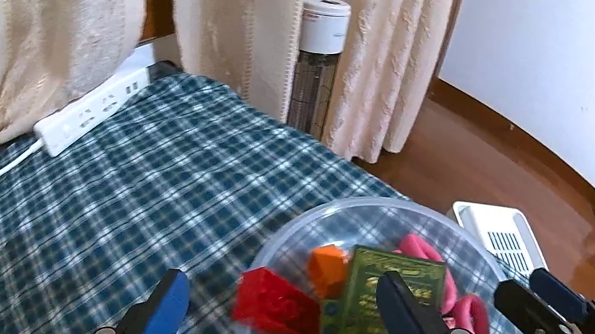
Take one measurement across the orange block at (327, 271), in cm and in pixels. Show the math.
Real size ≈ 3.9 cm
Opposite edges: (327, 245), (327, 299)
Apparent size = 299 - 245 = 54 px
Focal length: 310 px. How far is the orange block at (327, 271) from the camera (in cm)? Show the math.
Distance from the camera = focal length * real size / apparent size = 310 * 3.9 / 54 = 22.4 cm
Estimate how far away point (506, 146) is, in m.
1.881
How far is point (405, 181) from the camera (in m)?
1.451
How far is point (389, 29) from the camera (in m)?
0.890
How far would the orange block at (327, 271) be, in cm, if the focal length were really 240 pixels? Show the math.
Distance from the camera = focal length * real size / apparent size = 240 * 3.9 / 54 = 17.3 cm
